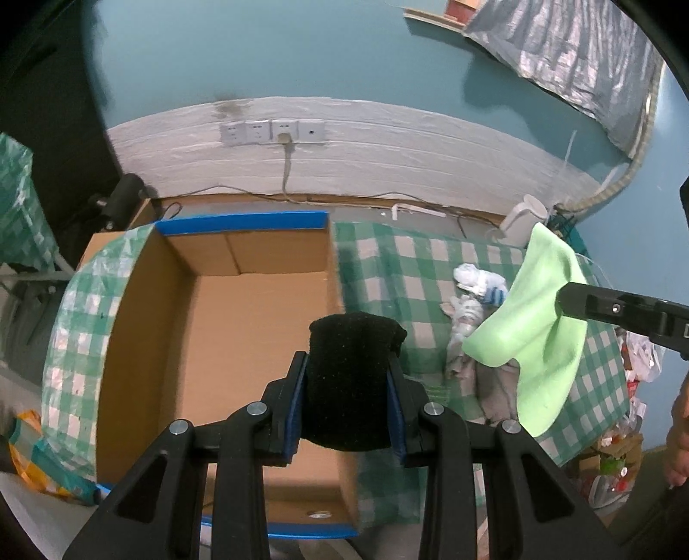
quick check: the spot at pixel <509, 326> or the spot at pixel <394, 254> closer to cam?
The spot at pixel <509, 326>.
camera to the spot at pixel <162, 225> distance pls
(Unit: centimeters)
26.9 cm.
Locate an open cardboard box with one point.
<241, 328>
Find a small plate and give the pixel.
No small plate in view, so I can't say.
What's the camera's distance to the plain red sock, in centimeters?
I'd need a view that shows the plain red sock, and this one doesn't.
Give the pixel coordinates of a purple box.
I'd need a view that shows the purple box, and this one doesn't.
